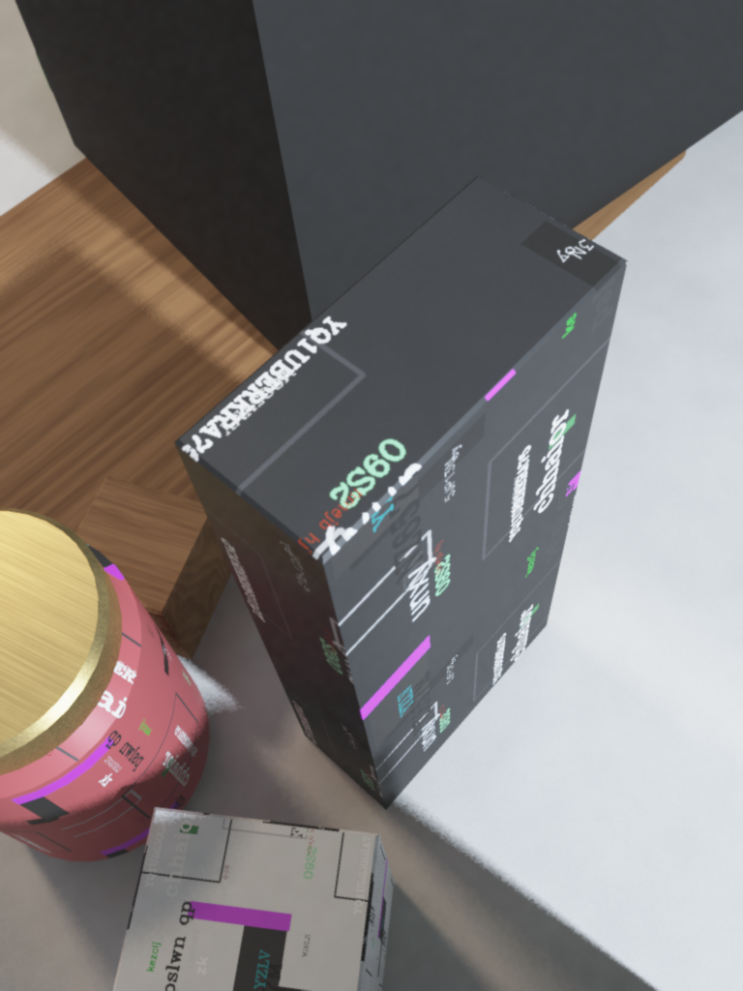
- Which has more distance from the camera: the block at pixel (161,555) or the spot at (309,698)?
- The block at pixel (161,555).
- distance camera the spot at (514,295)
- 18.1 cm.
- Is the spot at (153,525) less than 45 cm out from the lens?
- Yes.
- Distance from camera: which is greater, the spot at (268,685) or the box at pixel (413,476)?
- The spot at (268,685).
